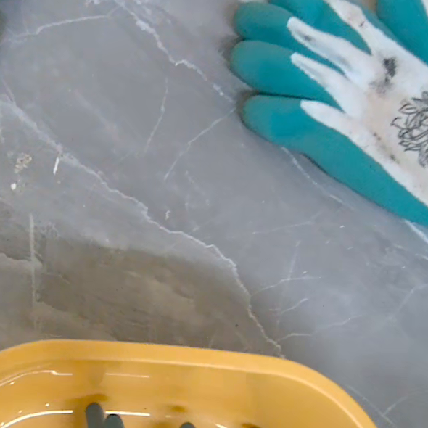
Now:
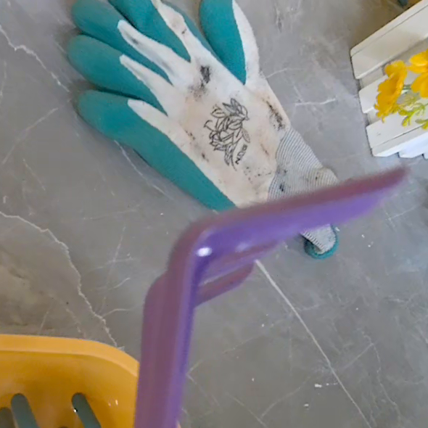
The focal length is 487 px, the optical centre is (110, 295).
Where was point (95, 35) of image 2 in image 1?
[261, 38]
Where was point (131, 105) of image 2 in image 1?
[304, 107]
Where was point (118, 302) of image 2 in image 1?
[294, 325]
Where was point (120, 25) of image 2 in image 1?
[290, 22]
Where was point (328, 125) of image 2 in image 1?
out of view
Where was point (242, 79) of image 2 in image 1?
out of view
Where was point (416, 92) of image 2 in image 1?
out of view
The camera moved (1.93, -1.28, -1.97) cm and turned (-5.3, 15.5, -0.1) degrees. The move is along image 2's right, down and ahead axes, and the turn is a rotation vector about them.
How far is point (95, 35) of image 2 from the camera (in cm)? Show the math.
Match in image 1: (261, 38)
Lens distortion: small, but non-square pixels can throw off triangulation
Estimated depth ≈ 28.2 cm
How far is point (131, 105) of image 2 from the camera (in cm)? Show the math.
Match in image 1: (304, 107)
Lens distortion: small, but non-square pixels can throw off triangulation
Estimated depth ≈ 27.6 cm
